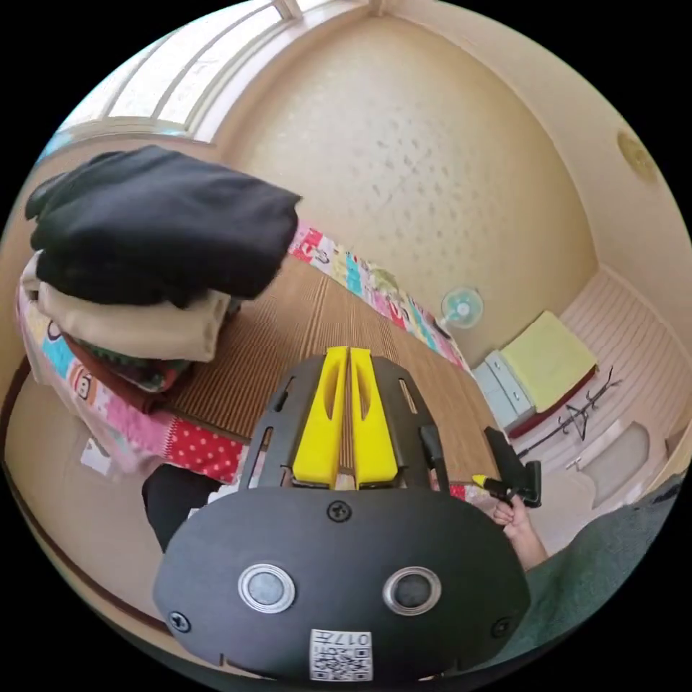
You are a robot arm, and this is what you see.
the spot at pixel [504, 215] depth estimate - 1.34 metres
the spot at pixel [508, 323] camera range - 2.15 metres
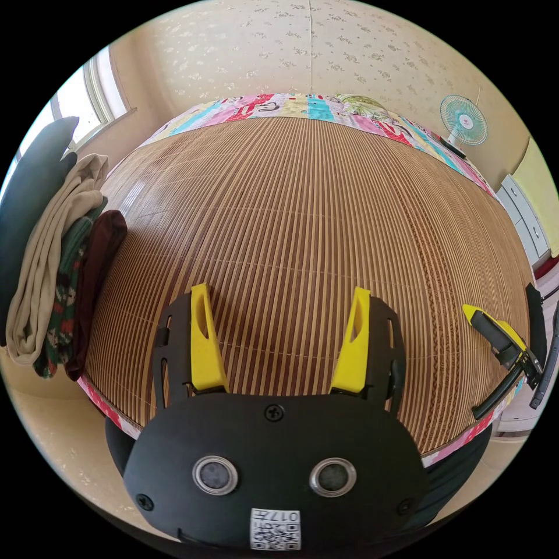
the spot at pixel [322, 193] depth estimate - 0.24 metres
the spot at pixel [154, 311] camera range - 0.17 metres
